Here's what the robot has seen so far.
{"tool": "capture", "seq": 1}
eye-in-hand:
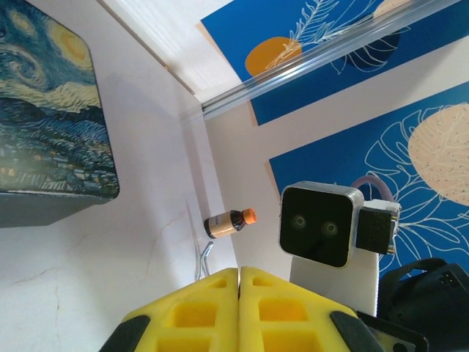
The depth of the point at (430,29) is 72.0cm.
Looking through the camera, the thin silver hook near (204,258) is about 52.5cm away.
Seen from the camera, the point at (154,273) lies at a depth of 39.7cm.
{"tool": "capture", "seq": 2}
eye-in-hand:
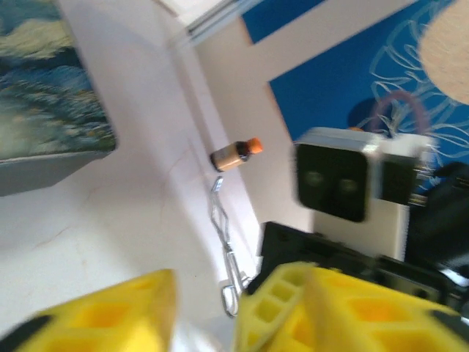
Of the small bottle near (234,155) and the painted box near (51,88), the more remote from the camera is the small bottle.
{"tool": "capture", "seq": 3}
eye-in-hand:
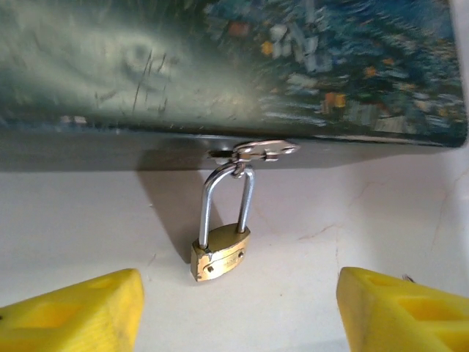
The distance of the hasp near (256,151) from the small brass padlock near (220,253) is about 6.5cm.
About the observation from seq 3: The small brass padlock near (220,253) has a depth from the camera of 13.7cm.
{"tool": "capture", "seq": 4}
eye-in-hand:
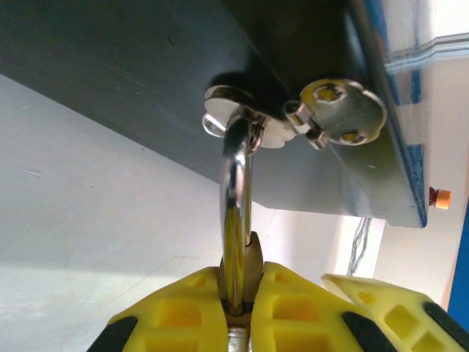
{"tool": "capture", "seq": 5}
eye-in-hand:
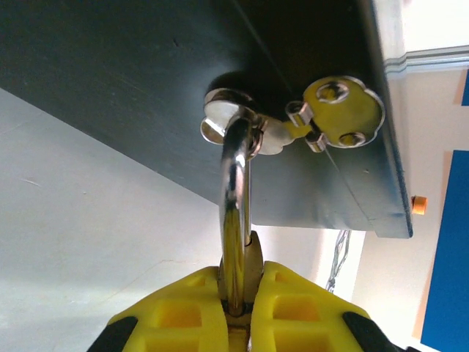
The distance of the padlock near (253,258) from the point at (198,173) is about 5.5cm.
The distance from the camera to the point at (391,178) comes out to 9.6cm.
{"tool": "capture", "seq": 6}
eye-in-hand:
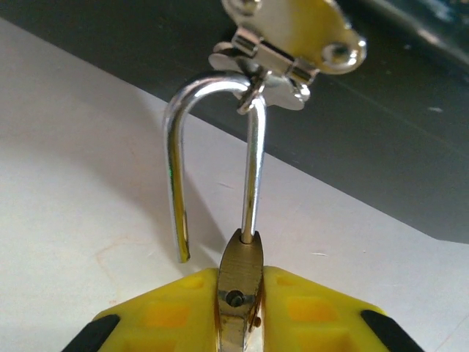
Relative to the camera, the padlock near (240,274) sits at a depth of 8.5cm.
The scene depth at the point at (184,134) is 11.6cm.
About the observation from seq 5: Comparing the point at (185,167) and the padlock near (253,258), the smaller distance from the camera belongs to the padlock near (253,258).
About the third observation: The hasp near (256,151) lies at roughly 9.1cm from the camera.
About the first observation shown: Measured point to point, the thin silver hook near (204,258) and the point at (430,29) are 78.2cm apart.
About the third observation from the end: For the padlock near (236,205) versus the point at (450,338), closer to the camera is the padlock near (236,205).
